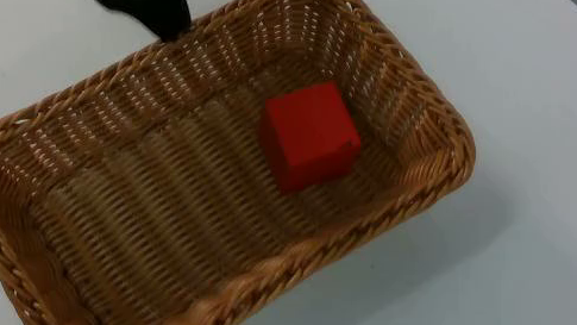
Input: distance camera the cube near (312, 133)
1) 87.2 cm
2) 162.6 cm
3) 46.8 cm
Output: 3
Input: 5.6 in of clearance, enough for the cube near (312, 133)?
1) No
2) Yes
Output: 2
